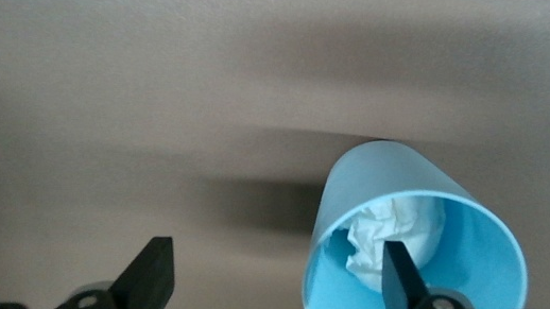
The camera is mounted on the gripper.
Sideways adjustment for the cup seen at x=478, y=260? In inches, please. 3.2 to the right
